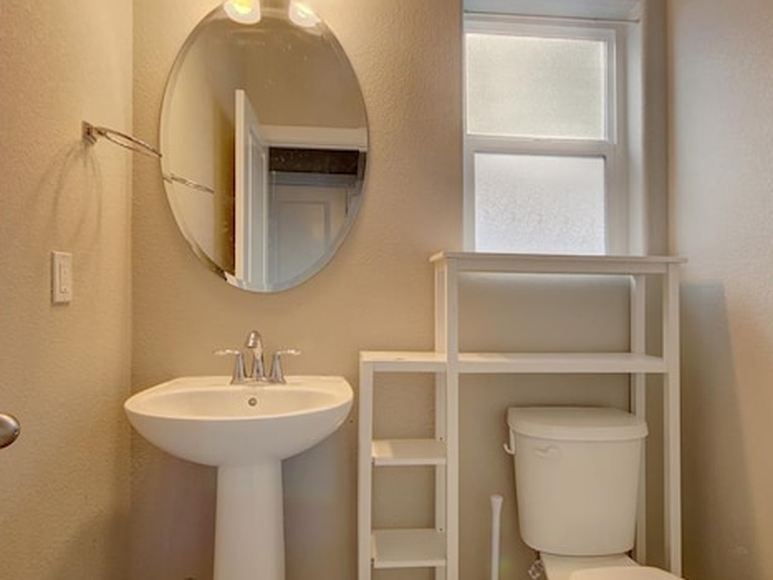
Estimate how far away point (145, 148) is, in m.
1.495
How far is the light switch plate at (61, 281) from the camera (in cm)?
120.8
